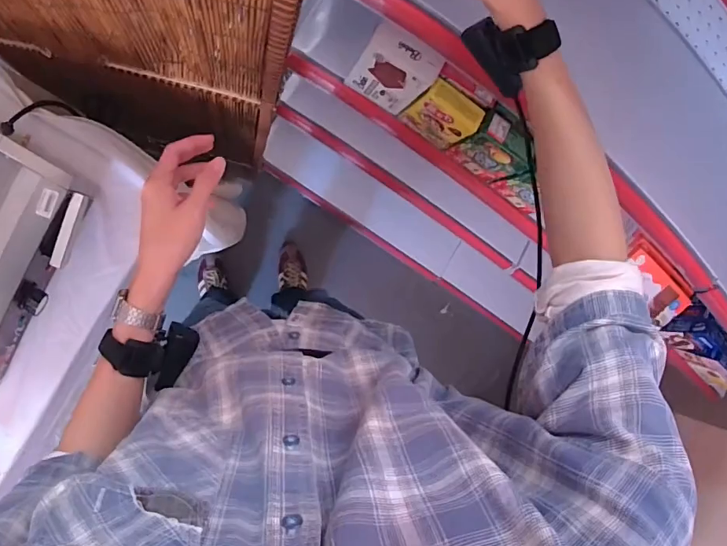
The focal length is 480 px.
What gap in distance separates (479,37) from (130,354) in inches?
16.26

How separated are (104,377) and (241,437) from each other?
159mm

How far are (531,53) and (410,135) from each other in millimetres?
433

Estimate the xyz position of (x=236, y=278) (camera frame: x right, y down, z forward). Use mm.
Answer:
(-398, 19, 1488)

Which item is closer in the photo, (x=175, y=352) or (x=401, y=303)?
(x=175, y=352)

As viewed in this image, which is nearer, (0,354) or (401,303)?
(0,354)

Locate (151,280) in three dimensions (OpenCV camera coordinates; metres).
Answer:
(-0.185, 0.010, 0.397)

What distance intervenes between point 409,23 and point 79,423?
513 millimetres

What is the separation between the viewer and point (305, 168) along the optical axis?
4.897 feet

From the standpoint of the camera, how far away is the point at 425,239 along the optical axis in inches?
58.03

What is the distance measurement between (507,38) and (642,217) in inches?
12.09

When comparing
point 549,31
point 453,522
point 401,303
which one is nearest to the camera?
point 453,522

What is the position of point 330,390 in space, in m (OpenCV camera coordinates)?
(-0.025, 0.098, 0.399)

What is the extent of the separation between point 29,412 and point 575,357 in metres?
0.69

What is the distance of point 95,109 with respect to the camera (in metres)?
0.77

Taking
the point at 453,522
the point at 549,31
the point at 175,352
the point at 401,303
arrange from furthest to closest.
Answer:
the point at 401,303 → the point at 175,352 → the point at 549,31 → the point at 453,522

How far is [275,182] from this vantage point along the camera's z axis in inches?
59.13

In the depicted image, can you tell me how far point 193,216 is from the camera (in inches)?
15.97

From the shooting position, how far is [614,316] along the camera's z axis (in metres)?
0.32

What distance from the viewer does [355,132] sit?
1007 mm

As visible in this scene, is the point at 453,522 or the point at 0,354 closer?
the point at 453,522

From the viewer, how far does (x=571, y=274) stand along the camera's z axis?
0.37m

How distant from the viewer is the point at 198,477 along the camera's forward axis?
0.881 ft
